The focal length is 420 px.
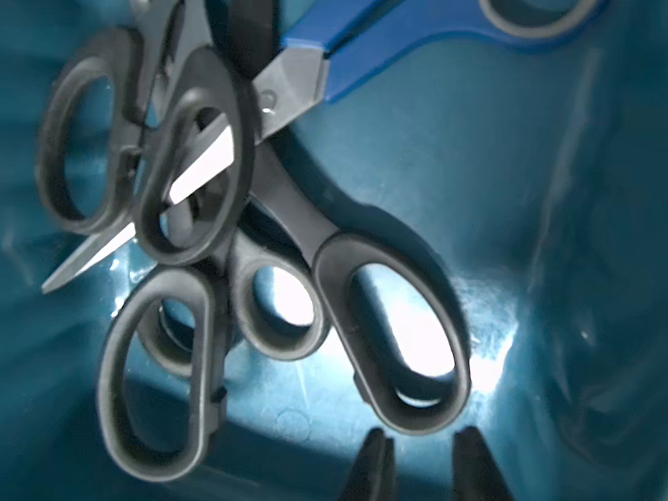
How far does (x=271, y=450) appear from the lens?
0.164 meters

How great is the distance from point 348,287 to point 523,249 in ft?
0.175

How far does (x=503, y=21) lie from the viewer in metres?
0.094

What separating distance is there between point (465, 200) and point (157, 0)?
95mm

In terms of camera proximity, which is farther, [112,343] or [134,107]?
[112,343]

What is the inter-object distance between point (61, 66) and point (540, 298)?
14.7 cm

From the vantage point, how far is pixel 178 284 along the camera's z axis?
13.1 centimetres

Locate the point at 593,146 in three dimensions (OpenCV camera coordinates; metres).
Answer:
(0.069, -0.026, 0.100)

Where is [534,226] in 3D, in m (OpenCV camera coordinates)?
(0.059, -0.007, 0.114)

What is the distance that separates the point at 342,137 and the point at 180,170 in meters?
0.045

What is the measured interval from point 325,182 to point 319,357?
5.7 cm

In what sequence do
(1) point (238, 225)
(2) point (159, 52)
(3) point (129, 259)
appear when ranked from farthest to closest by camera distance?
1. (3) point (129, 259)
2. (1) point (238, 225)
3. (2) point (159, 52)

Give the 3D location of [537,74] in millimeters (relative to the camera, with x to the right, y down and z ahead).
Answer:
(54, -43, 101)

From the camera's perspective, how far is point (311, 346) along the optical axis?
0.139 meters

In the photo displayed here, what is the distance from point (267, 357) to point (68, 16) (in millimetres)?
109

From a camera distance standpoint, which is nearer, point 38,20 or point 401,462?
point 38,20

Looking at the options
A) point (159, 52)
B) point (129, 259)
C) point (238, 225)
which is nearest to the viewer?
point (159, 52)

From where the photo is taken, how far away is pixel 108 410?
138 millimetres

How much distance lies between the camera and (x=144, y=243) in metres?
0.122

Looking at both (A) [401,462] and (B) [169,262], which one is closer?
(B) [169,262]

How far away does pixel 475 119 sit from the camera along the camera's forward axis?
0.357 feet

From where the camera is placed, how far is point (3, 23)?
0.359 ft

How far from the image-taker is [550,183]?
0.109m
